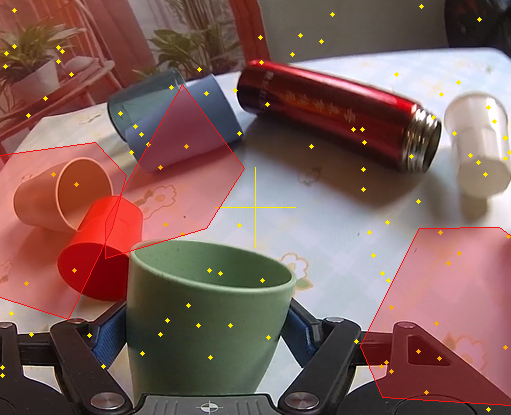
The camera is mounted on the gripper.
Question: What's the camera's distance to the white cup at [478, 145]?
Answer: It's 20.8cm away.

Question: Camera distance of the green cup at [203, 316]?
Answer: Roughly 9.1cm.

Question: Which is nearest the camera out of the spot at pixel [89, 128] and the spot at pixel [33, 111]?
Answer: That would be the spot at pixel [89, 128].

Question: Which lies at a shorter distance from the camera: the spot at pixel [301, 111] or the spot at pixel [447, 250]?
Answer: Looks like the spot at pixel [447, 250].

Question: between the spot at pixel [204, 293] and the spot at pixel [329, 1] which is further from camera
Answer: I think the spot at pixel [329, 1].

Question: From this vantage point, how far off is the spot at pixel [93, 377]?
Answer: 5.9cm or so.

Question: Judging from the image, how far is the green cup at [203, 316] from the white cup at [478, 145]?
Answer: About 23.6cm, straight-line.

